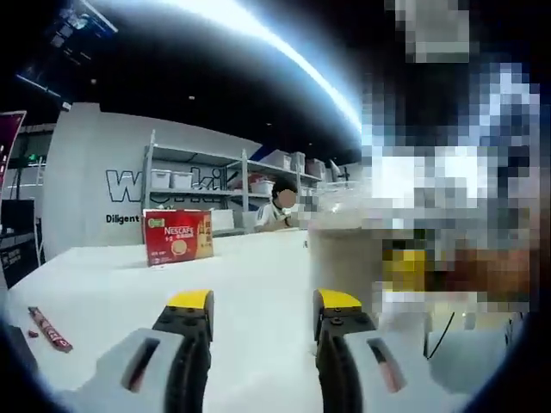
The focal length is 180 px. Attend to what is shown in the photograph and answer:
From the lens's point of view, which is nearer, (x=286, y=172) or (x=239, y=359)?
(x=239, y=359)

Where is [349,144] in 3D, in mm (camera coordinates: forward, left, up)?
(4335, -2149, 1732)

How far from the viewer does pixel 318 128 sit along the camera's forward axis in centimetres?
358.8

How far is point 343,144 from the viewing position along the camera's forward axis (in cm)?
438.4

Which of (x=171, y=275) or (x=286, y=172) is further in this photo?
(x=286, y=172)

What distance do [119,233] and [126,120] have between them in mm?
1717

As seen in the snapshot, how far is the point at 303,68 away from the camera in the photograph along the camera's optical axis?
163.4 cm

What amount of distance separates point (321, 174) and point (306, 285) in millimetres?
4981

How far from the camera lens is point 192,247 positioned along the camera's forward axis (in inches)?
22.89

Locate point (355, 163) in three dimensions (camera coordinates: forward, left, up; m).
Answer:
(4.848, -2.547, 1.325)

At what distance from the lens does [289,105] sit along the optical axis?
8.944 feet

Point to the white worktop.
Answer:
(113, 283)

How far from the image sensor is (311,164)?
4960 mm

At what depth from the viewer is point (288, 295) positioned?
1.001ft

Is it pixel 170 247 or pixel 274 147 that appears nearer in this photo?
pixel 170 247

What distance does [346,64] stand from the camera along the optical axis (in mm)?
1679

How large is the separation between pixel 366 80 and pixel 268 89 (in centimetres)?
151.7

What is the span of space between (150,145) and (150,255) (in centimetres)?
189.5
